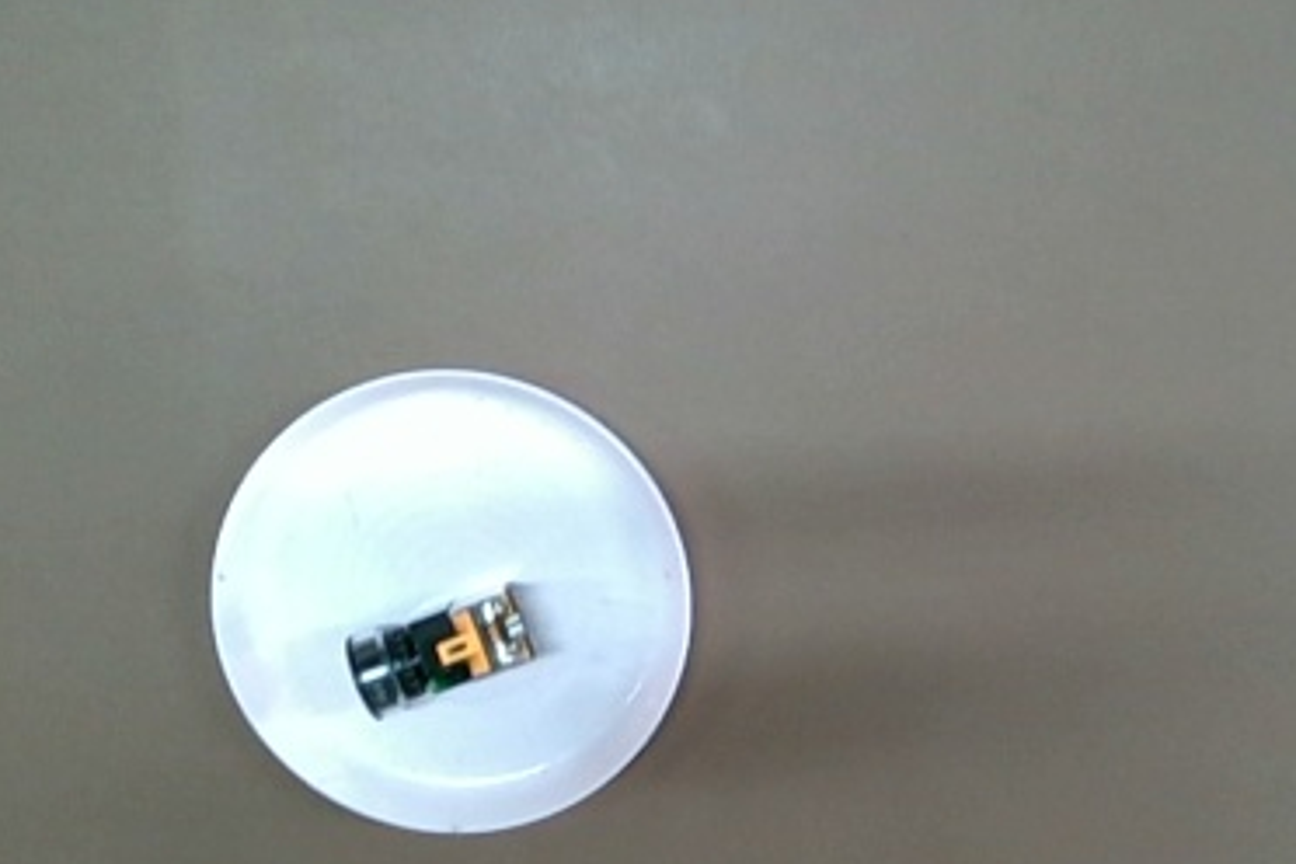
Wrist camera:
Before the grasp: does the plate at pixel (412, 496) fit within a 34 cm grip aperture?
Yes

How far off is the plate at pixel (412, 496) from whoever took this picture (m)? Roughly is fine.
0.53

